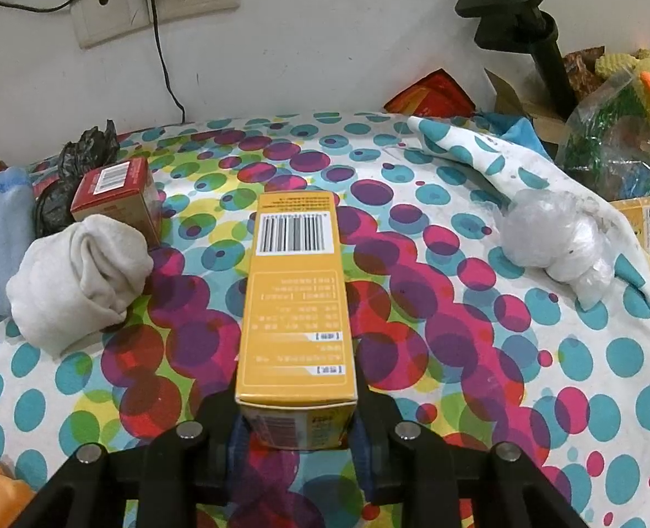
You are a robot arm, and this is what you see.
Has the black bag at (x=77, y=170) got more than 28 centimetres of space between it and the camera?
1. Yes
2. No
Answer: 2
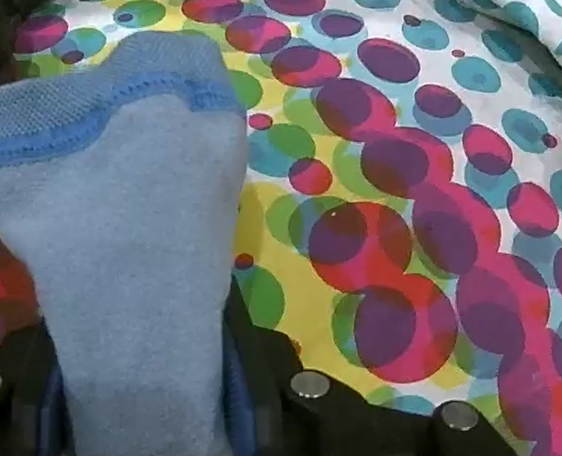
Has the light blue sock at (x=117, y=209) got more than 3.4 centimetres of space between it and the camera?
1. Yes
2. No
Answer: 1
